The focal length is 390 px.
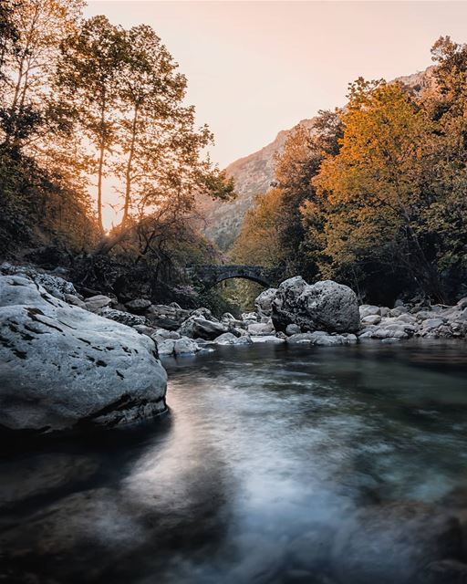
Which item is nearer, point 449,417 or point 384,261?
point 449,417

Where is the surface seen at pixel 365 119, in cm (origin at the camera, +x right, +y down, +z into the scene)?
(752, -986, 2231)

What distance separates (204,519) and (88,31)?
81.9 feet

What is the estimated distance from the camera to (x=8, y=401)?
4.54m

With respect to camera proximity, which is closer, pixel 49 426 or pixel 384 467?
pixel 384 467

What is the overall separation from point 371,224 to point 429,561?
22231mm

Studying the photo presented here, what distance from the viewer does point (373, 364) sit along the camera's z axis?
400 inches

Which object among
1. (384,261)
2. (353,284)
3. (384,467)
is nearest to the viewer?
(384,467)

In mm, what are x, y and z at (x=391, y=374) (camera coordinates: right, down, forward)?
(3511, 1832, 8680)

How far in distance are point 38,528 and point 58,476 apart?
0.92 meters

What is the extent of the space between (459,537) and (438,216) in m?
21.5

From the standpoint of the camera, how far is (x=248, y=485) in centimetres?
349

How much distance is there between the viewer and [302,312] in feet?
60.8

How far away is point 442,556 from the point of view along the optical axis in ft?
7.87

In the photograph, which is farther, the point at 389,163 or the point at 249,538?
the point at 389,163

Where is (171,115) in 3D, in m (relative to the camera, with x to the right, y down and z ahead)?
(-3.57, -10.08, 22.34)

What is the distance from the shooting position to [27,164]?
16.9 meters

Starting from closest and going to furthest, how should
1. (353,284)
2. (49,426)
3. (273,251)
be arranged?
(49,426) → (353,284) → (273,251)

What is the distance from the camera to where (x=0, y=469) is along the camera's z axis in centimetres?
375

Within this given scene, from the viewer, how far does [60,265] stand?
2006cm

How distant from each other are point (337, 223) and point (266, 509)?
2629cm

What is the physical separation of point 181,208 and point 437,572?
2110cm

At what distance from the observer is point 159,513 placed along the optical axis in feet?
9.80
